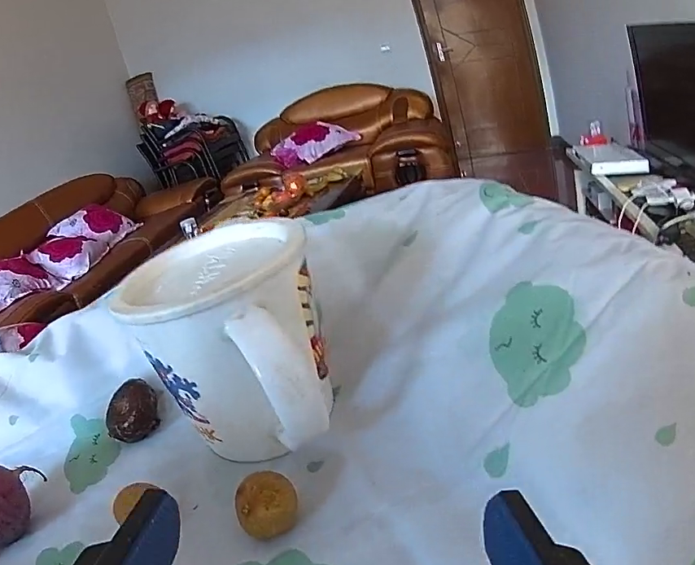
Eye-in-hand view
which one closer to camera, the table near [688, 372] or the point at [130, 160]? Weighing the table near [688, 372] against the point at [130, 160] for camera distance, the nearer is the table near [688, 372].
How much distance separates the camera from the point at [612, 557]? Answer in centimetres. Relative to the camera, the point at [612, 557] sits at a depth of 12.7 cm.
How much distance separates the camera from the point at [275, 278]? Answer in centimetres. From the lens, the point at [275, 278] is about 20.6 cm away.
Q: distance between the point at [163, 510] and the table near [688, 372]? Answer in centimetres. The direct distance between the point at [163, 510] and the table near [688, 372] works out to 17.1 cm.
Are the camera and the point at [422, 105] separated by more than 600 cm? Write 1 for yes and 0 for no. 0
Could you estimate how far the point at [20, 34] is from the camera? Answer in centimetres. From the lens, the point at [20, 34] is about 292.0 cm away.
